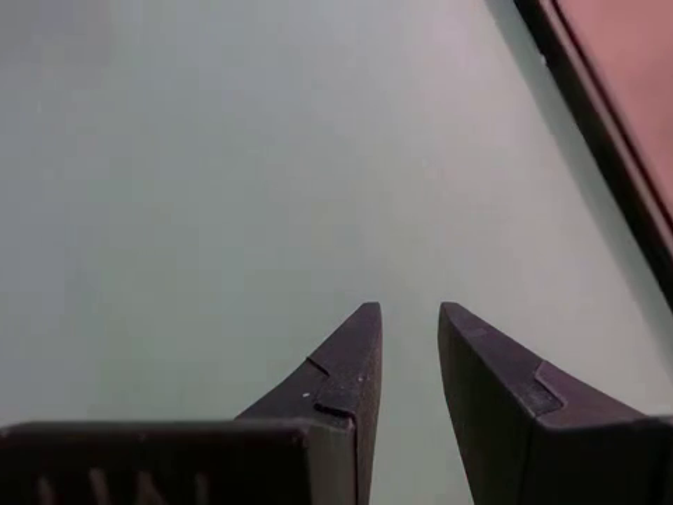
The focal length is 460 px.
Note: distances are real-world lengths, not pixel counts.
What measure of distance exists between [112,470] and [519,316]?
20.4cm

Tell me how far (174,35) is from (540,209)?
0.644ft

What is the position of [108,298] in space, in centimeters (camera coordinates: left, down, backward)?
(8.2, 1.7, -17.4)

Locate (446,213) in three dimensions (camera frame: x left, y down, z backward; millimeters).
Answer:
(-54, -19, -219)

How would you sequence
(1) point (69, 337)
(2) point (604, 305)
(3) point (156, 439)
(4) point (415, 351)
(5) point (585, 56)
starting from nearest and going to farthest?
(3) point (156, 439) < (1) point (69, 337) < (4) point (415, 351) < (2) point (604, 305) < (5) point (585, 56)

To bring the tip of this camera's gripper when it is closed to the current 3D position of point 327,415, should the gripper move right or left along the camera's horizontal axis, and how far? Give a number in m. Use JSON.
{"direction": "left", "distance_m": 0.022}

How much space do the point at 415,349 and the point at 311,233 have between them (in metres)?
0.067

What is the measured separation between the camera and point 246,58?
0.717 feet

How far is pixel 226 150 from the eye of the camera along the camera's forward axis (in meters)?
0.202

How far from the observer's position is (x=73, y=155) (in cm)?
18.7

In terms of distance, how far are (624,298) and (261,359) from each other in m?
0.189

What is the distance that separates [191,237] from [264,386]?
6.5cm

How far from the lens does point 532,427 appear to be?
2.37 inches

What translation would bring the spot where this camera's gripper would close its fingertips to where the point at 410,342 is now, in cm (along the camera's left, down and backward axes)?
(-1.1, 2.0, -8.7)

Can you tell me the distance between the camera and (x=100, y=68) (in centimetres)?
20.0

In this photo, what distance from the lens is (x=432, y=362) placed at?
195 mm

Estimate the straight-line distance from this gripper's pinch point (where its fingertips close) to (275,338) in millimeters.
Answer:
88

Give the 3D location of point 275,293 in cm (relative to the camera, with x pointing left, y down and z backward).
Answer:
(2.4, 1.7, -18.8)

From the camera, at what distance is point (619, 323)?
0.224 meters

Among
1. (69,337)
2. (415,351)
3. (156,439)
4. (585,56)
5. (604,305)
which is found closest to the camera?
(156,439)

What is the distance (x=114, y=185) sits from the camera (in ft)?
0.612

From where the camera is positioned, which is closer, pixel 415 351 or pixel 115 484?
pixel 115 484

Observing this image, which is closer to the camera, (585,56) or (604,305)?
(604,305)

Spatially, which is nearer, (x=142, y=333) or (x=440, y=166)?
(x=142, y=333)

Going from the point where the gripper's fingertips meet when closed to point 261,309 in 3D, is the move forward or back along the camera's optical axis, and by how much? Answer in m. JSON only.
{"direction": "forward", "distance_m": 0.077}

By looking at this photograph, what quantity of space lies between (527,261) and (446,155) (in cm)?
6.7

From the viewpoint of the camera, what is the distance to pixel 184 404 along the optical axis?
0.169 metres
